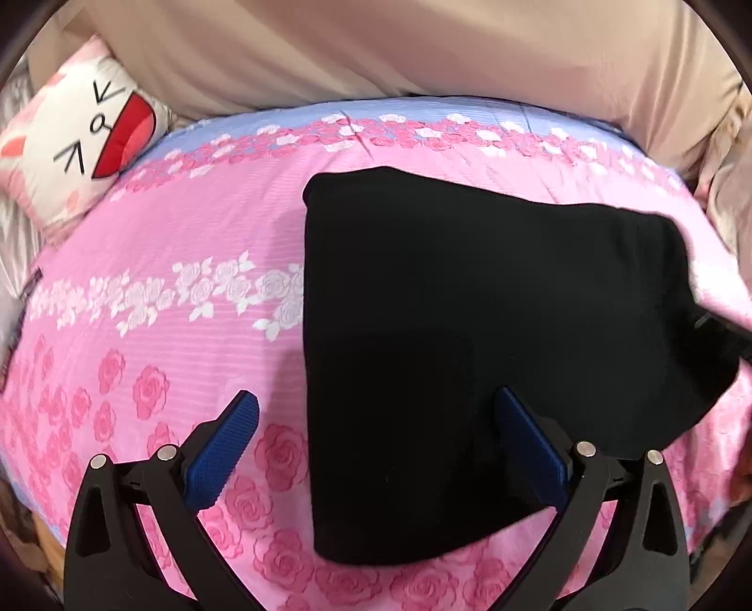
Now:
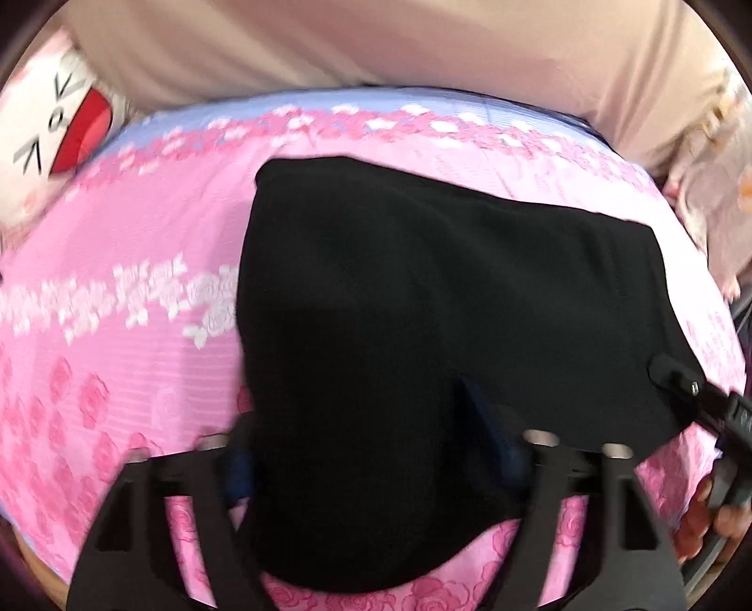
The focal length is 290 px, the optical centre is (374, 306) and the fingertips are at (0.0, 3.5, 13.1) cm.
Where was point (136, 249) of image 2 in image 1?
[195, 247]
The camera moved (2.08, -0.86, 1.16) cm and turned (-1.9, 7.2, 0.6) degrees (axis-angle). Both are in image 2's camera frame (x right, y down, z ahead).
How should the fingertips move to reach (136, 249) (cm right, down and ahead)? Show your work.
Match in image 1: (195, 247)
Lens distortion: too large to triangulate
Estimated depth ≈ 18.5 cm
Right of the camera ≈ -20.7 cm
Down from the camera ≈ -4.9 cm
From the fingertips = (right, down, depth) - fingertips = (-20.7, -4.9, 18.5) - (0.0, 3.5, 13.1) = (-20.7, -8.4, 5.4) cm
Would closing now pinch that exact spot? no
